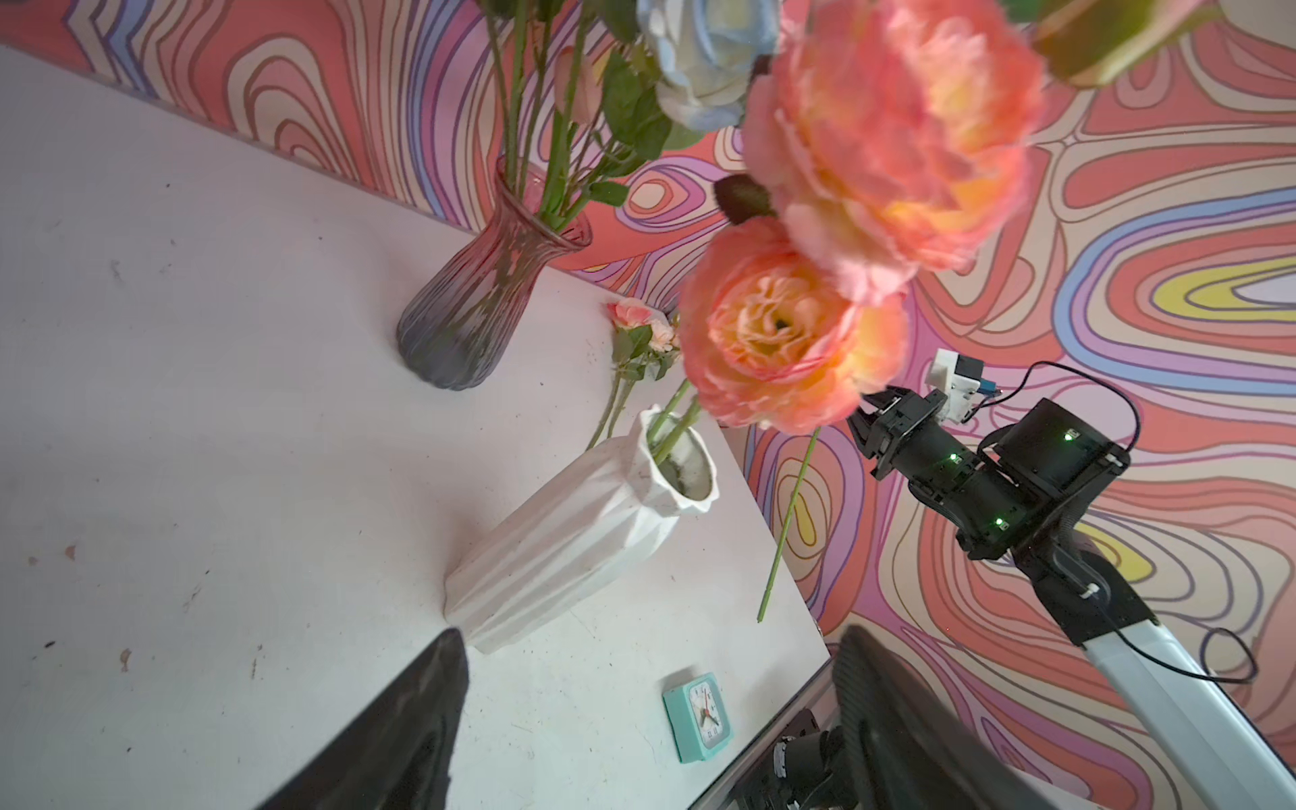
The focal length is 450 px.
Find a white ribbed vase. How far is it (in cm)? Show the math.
Pixel: (568, 541)
Endpoints: (542, 487), (614, 580)
Span in pixels = √((614 - 542)² + (580 - 487)²) = 118 px
Physical span ≈ 7.5 cm
Distance from the camera = focal length · physical span / span in pixels = 450 · 7.5 / 118 = 28.6 cm
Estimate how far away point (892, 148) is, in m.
0.108
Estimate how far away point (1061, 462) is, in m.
0.374
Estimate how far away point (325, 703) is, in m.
0.288
